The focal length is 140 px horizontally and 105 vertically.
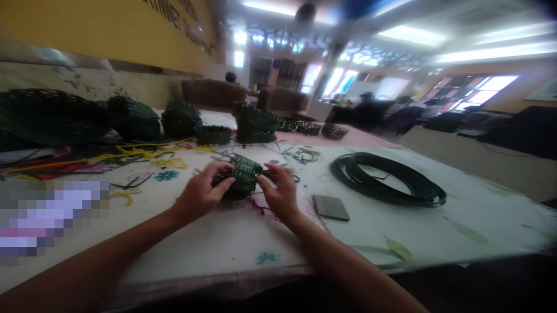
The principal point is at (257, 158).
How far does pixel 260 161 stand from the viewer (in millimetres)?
545

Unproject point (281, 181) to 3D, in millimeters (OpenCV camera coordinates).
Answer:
(48, 59, 267)

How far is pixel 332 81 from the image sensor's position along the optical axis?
16.535 feet

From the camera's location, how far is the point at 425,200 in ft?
1.396

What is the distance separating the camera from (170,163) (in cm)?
46.4

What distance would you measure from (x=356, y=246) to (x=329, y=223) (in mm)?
66

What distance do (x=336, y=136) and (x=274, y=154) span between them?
546 mm

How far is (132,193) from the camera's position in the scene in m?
0.339

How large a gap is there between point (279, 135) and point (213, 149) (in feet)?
1.458

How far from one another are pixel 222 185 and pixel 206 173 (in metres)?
0.043

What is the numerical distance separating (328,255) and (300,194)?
0.185 meters

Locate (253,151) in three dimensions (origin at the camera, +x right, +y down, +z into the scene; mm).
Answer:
(-20, -48, 607)

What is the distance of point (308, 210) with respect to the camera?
1.123 ft

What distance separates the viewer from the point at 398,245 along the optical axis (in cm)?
28.9

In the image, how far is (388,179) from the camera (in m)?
0.530

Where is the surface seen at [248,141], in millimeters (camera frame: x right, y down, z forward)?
(-43, -117, 657)

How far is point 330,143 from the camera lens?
0.812 m

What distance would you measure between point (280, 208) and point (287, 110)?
1822 mm
